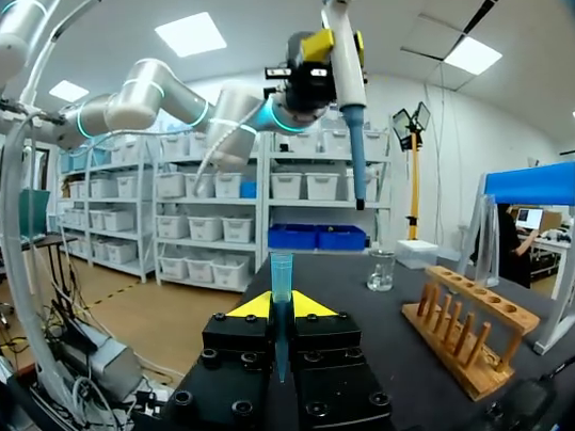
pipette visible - True
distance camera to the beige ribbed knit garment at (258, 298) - Not in view
